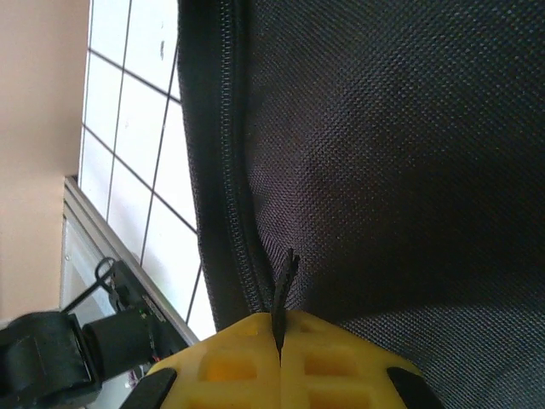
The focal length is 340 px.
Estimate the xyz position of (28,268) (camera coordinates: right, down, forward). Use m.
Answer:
(-0.424, 0.105, 0.579)

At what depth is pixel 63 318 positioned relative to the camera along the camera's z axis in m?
0.31

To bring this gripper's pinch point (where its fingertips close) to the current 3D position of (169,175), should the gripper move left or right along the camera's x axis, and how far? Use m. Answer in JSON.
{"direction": "left", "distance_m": 0.102}

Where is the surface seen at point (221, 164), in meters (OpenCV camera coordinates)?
(-0.019, -0.016, 0.125)

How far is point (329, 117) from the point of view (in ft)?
0.34

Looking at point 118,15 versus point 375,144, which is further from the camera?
point 118,15

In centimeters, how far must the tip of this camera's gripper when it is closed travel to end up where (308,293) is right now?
2.1

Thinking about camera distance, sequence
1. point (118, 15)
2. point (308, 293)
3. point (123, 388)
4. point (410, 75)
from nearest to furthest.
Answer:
point (410, 75) → point (308, 293) → point (118, 15) → point (123, 388)

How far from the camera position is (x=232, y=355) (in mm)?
70

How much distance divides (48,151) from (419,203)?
564mm

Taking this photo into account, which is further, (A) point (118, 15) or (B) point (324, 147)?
(A) point (118, 15)

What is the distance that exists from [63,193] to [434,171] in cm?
60.7

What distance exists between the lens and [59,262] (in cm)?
61.3

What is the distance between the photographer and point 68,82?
0.47 m

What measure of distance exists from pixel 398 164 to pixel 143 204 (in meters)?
0.33

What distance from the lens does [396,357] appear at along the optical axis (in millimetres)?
66

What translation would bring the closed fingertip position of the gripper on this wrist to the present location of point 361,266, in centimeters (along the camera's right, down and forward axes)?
(2.6, -1.6, 1.3)

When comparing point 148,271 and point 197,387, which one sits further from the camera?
point 148,271

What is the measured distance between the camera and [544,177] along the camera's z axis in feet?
0.26

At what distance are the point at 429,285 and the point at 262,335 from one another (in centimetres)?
5.3

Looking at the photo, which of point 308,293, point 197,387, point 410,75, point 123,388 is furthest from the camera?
point 123,388

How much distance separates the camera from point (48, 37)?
431 millimetres

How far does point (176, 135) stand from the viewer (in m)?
0.31

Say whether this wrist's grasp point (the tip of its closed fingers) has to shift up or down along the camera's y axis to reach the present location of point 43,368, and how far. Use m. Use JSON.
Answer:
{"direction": "down", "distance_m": 0.098}

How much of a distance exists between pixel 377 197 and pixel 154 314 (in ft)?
1.09

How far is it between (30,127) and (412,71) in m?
0.55

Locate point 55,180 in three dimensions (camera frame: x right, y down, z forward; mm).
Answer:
(-347, -45, 534)
